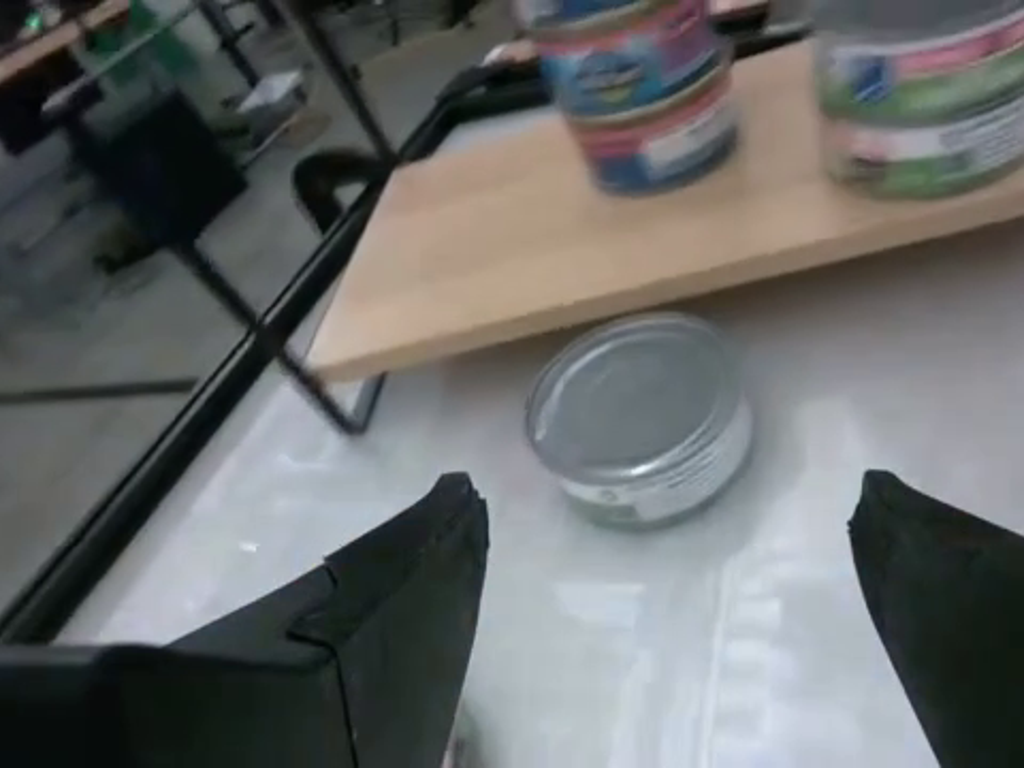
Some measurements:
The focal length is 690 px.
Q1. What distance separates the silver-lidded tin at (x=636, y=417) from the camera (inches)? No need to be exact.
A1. 10 in

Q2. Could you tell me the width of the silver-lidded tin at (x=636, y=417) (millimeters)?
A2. 80 mm

